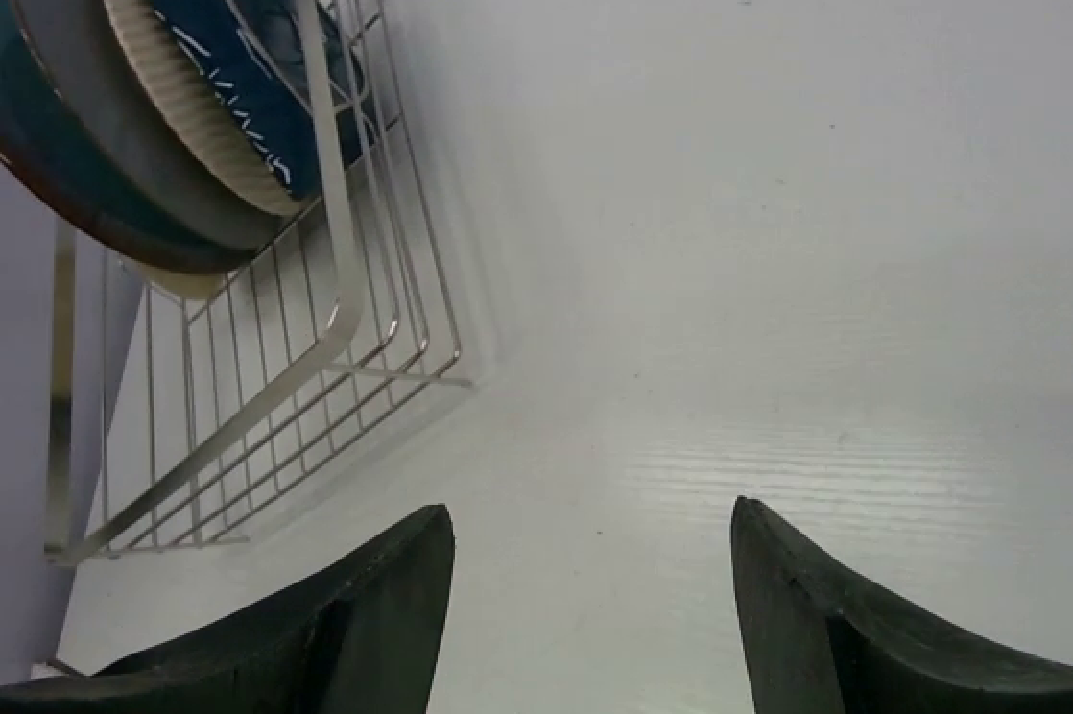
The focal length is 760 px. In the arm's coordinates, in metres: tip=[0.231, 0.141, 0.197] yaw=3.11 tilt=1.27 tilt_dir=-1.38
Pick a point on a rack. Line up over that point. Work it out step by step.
Rack: at (356, 288)
Where the gripper would land: (880, 585)
Offset right in the image ≈ -0.189 m
Offset up in the image ≈ 0.138 m
Image right, in the arm's axes = (cos(yaw), sin(yaw)) = (cos(3.11), sin(3.11)) = (-1.000, 0.032)
Image up, in the arm's axes = (-sin(yaw), cos(yaw)) = (-0.032, -1.000)
Move = offset right × image right + offset up × image up = -0.189 × (-1.000, 0.032) + 0.138 × (-0.032, -1.000) = (0.185, -0.144) m
Goal = tip + move = (0.231, 0.141) + (0.185, -0.144) = (0.416, -0.003) m
Distance to move = √(0.185² + (-0.144)²) = 0.234 m
Lined up to begin with (within 0.02 m)? 0.234 ≥ 0.02, so no
